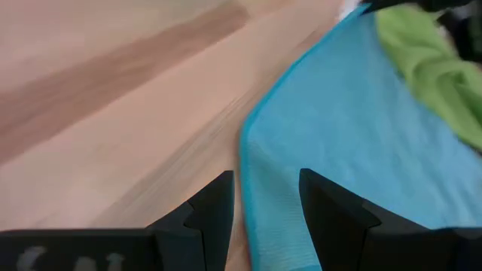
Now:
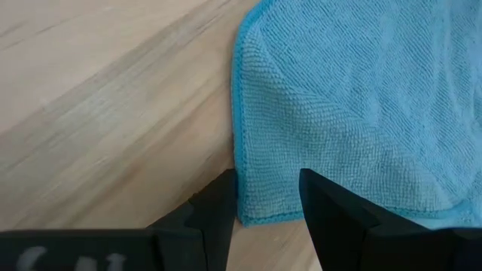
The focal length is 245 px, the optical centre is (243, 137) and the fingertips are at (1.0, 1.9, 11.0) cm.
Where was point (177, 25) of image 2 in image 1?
[199, 134]
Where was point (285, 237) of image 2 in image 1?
out of view
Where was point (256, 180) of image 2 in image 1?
[265, 241]
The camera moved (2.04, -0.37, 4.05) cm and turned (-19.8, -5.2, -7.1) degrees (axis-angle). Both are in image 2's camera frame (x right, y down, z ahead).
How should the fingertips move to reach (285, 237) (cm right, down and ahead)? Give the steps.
In image 1: out of view, so can't triangulate
Depth: about 11.3 cm
Right of the camera = (x - centre x) * depth / focal length = (285 - 243) * 11.3 / 245 = 1.9 cm
Down from the camera = (y - centre y) * depth / focal length = (237 - 137) * 11.3 / 245 = 4.6 cm
Offset = (right, down, depth) - fingertips = (1.9, 4.6, 11.3) - (1.0, 1.9, 11.0) = (0.9, 2.7, 0.3) cm
Between the fingers? no
